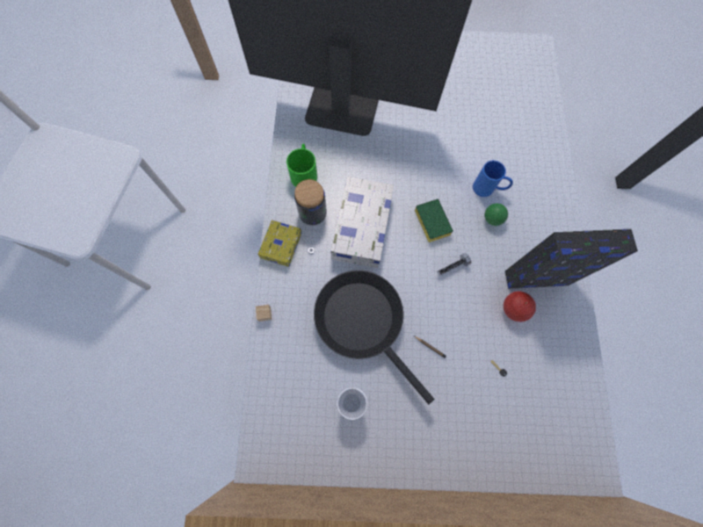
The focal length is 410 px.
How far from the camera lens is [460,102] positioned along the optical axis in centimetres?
135.5

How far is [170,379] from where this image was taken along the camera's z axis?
1642mm

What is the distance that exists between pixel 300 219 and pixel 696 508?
181.3 cm

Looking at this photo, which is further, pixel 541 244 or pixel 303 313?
pixel 303 313

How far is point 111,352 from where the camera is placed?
5.480ft

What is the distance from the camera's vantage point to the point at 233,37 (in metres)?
2.197

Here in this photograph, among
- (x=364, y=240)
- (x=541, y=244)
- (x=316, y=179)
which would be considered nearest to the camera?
(x=541, y=244)

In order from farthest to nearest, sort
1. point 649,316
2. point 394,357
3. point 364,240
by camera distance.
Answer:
point 649,316 → point 364,240 → point 394,357

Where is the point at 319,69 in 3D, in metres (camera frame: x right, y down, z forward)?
(-0.093, -0.565, 1.189)

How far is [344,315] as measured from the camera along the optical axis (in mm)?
1121

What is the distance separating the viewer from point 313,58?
45.40 inches

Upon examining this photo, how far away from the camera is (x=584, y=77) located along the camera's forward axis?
7.060 ft

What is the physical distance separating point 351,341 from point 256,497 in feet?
1.388

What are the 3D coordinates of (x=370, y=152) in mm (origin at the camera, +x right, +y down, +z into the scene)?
(60, -351, 1289)

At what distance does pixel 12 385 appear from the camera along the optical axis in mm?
1625

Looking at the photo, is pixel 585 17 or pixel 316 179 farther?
pixel 585 17

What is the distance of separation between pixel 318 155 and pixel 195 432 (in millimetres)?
1155

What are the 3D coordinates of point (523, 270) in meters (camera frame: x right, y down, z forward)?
(0.444, 0.019, 1.054)

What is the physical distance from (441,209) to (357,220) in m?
0.257

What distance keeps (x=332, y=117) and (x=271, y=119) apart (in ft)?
2.745

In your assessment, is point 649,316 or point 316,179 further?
point 649,316

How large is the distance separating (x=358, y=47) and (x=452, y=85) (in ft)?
1.432

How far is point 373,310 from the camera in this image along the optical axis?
3.696ft
